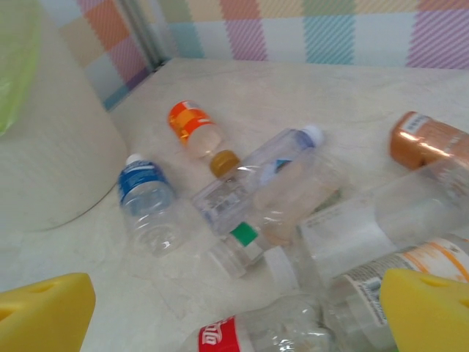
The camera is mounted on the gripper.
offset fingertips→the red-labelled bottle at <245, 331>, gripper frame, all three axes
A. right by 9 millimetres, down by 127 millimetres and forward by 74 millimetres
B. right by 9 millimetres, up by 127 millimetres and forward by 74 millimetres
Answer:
A.
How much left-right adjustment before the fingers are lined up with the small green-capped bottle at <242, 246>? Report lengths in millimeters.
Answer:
right by 8 millimetres
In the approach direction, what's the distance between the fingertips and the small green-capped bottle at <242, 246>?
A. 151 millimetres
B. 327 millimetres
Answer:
A.
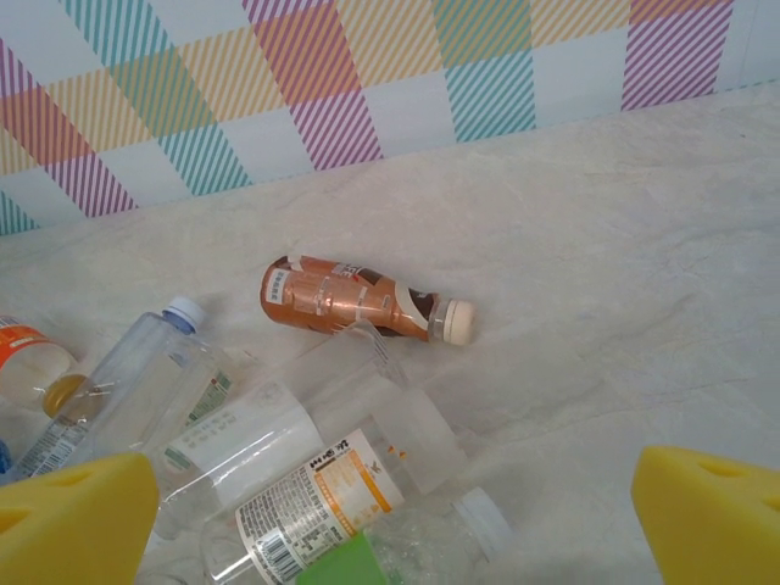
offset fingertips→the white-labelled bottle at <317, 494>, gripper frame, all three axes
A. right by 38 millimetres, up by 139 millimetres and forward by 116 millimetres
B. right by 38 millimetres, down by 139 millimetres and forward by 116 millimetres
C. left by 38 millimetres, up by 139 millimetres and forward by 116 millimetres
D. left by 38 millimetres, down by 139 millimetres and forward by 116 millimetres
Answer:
D.
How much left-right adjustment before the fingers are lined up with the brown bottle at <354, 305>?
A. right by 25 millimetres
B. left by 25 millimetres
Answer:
B.
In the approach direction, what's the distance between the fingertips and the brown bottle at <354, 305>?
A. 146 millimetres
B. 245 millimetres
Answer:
B.
